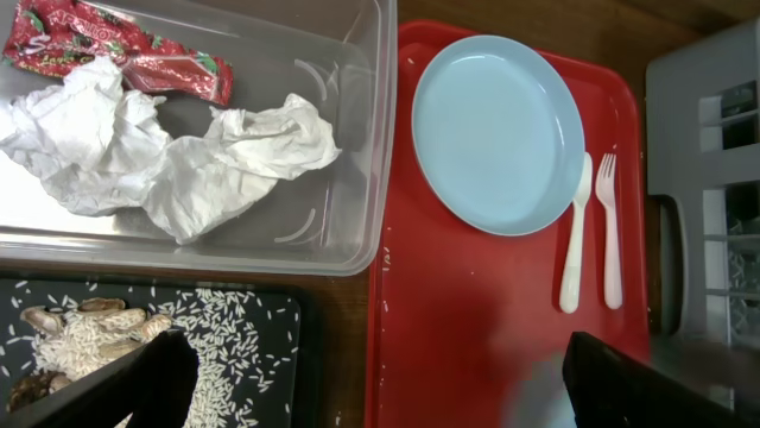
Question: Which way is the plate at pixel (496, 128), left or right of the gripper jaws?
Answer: Right

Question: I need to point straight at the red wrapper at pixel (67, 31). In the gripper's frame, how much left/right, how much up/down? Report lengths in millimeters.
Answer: Left: 204 mm; up: 70 mm

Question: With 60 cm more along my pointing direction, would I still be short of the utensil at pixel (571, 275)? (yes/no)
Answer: No

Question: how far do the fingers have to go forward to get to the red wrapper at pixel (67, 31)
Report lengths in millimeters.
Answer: About 204 mm

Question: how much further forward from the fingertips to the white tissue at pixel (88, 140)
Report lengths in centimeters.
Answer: About 16.2 cm

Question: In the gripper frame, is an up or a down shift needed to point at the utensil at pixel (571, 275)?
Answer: Down

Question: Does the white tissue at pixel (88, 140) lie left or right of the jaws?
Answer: Left

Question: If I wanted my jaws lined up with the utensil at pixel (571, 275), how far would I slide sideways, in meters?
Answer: Right: 0.184 m

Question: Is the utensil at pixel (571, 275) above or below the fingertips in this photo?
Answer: Above

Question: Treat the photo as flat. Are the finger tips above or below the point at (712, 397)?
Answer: Above

